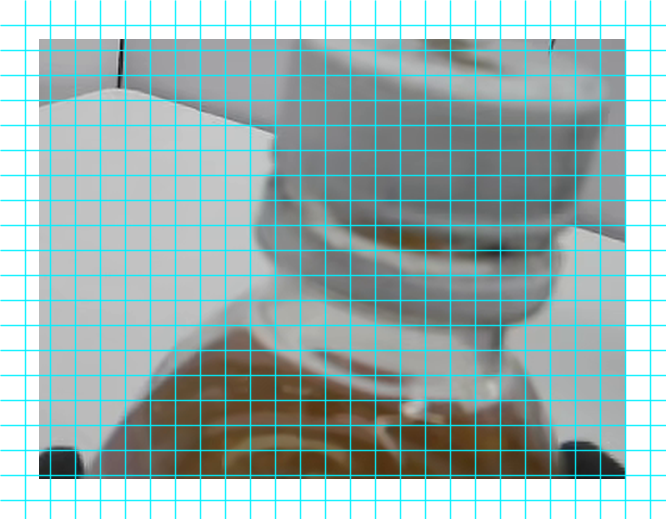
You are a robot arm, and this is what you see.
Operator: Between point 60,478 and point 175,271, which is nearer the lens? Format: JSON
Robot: {"value": "point 60,478"}
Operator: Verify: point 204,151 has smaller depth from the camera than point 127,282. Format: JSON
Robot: {"value": false}
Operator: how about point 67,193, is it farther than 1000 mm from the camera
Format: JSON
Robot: {"value": false}
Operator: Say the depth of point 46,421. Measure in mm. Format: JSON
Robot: {"value_mm": 304}
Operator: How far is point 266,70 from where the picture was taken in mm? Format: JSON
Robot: {"value_mm": 654}
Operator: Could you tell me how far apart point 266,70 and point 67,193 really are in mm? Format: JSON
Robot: {"value_mm": 230}
